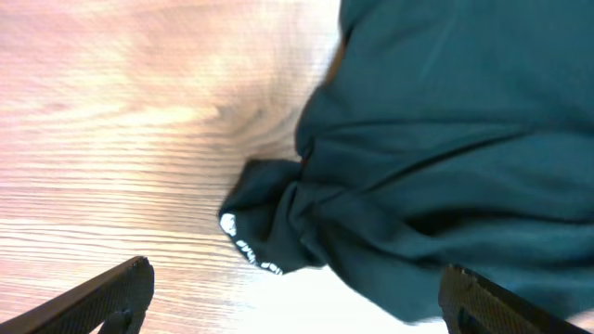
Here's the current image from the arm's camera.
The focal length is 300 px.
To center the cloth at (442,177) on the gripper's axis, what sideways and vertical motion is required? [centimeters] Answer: right: 11.8cm, down: 4.3cm
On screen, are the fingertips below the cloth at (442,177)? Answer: yes
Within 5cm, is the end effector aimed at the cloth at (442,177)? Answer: no
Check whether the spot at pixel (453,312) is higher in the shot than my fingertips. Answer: no
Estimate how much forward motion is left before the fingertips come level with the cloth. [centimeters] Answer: 14.7cm
